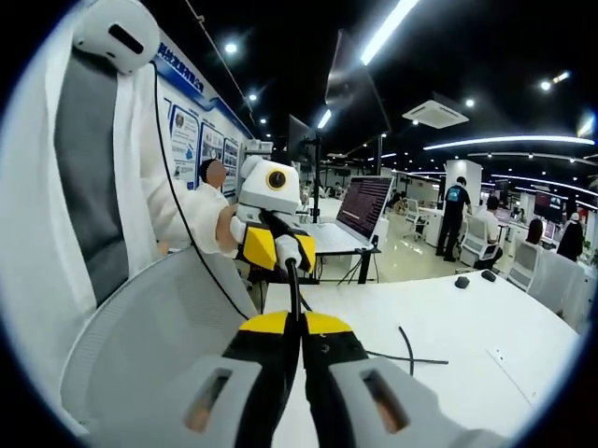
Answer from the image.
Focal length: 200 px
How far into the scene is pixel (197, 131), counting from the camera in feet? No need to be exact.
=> 7 feet
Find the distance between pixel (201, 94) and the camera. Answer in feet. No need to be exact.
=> 7 feet
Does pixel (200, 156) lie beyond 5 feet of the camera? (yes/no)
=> yes
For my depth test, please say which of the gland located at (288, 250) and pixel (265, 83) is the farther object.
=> pixel (265, 83)
